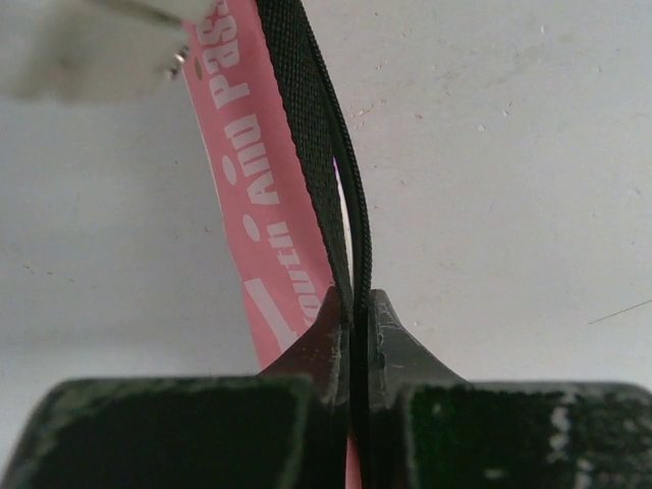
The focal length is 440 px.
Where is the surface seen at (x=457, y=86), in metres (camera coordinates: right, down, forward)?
(0.067, -0.081, 0.217)

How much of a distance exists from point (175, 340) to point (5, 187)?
0.139 metres

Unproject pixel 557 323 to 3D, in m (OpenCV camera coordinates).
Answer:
(0.133, 0.046, 0.239)

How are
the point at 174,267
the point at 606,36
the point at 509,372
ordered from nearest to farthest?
the point at 606,36, the point at 509,372, the point at 174,267

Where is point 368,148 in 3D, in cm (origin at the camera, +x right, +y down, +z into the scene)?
(2.3, -5.2, 23.6)

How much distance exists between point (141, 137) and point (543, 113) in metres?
0.221

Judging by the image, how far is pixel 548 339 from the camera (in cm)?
24.3

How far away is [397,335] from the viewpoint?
0.099 metres

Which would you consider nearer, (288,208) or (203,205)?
(288,208)

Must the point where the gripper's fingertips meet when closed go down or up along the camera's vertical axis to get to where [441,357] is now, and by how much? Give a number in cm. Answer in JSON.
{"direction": "down", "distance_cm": 5.0}

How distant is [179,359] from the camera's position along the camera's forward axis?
29.8 cm

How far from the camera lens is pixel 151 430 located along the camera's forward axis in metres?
0.033

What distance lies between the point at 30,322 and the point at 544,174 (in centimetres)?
34.0

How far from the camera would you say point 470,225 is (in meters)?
0.235

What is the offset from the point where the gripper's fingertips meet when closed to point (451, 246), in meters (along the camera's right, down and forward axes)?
(0.058, -0.017, 0.091)

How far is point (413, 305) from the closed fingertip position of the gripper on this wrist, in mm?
114

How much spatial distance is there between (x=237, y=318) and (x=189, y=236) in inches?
2.28

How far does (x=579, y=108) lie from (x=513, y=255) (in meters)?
0.082

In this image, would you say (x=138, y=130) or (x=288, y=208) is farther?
(x=138, y=130)

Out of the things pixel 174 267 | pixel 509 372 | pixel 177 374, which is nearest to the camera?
pixel 509 372

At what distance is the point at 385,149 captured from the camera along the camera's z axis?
23.4 centimetres

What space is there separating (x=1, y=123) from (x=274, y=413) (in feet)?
1.044

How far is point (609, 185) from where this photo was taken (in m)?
0.214

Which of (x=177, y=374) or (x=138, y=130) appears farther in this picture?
(x=177, y=374)

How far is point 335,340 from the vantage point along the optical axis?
0.318 ft

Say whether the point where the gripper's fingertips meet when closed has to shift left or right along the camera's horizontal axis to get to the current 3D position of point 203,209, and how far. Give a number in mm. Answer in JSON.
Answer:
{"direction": "left", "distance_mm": 84}

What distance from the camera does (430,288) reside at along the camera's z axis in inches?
9.82
